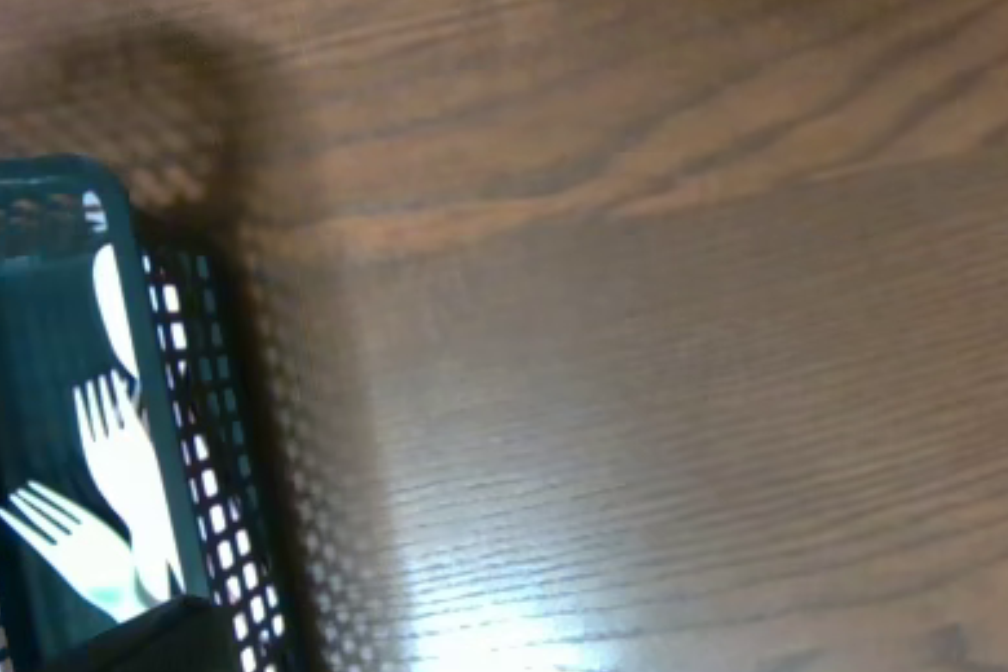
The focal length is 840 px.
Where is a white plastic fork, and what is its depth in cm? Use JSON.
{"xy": [65, 533], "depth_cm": 31.4}
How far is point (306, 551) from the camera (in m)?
0.329
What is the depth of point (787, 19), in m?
0.312
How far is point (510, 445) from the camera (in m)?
0.324
